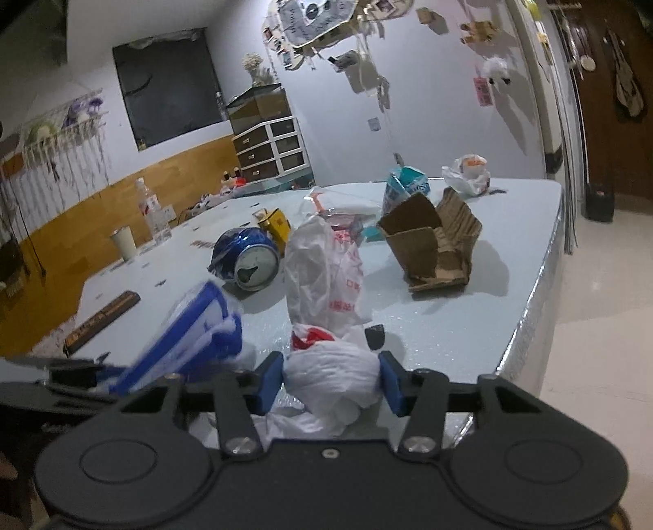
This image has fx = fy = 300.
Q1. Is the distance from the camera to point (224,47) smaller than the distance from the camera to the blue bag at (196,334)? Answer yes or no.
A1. No

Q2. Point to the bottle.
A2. (153,212)

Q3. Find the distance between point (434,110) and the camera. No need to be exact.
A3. Estimated at 94 centimetres.

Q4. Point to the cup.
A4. (125,243)

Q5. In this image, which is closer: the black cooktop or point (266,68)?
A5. I can't tell, because I don't see any black cooktop.

